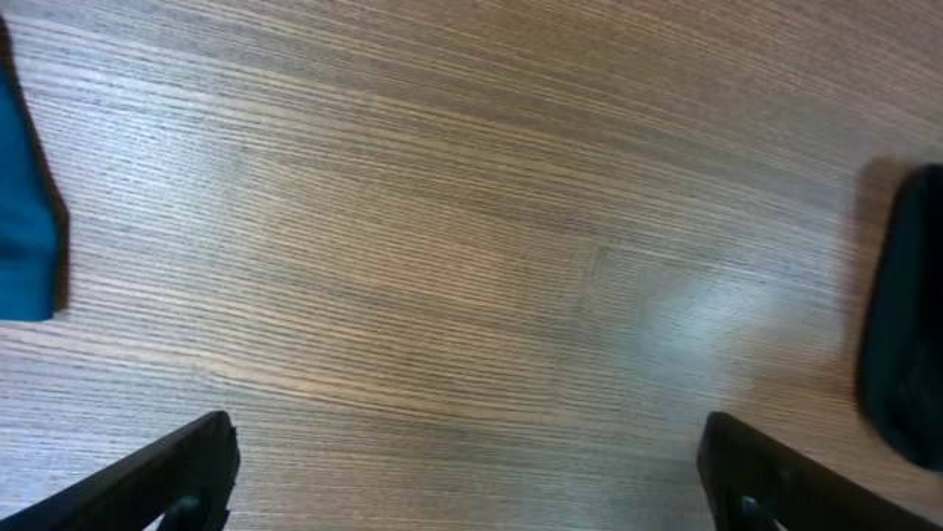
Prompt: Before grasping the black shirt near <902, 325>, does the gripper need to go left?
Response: Nope

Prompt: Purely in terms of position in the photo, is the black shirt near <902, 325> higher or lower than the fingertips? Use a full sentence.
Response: The black shirt near <902, 325> is higher in the photo.

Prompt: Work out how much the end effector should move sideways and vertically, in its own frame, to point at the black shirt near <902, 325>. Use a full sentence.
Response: Aligning the claw with the black shirt near <902, 325> in gripper coordinates takes 251 millimeters to the right and 80 millimeters down.

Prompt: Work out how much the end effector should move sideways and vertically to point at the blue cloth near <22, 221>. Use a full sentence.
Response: Aligning the claw with the blue cloth near <22, 221> in the gripper frame takes 164 millimeters to the left and 10 millimeters up.

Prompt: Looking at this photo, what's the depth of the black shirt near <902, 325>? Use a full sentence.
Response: In this image, the depth of the black shirt near <902, 325> is roughly 276 millimeters.

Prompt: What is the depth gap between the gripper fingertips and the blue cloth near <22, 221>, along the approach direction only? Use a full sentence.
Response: Along the tool axis, the blue cloth near <22, 221> sits beyond the tool tip by 92 millimeters.

